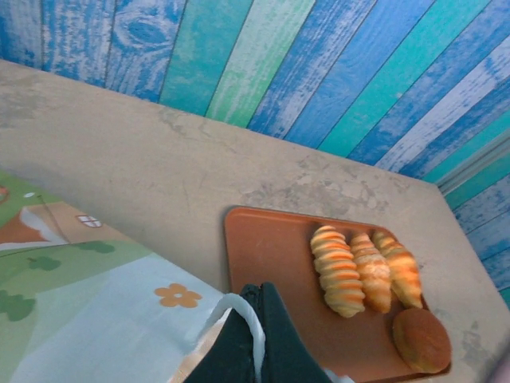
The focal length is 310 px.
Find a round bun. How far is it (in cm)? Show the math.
Pixel: (420, 337)
Edges: (398, 352), (445, 329)
Span in pixels = sqrt((445 - 398)^2 + (352 - 329)^2) = 52 px
True span: about 8.4 cm
Depth = focal length * true span / span in pixels = 310 * 8.4 / 52 = 50.1 cm
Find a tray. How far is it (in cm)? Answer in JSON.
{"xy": [268, 247], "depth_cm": 48.7}
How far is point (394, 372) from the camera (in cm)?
45.5
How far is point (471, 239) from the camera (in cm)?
84.5
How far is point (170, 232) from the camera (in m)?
0.431
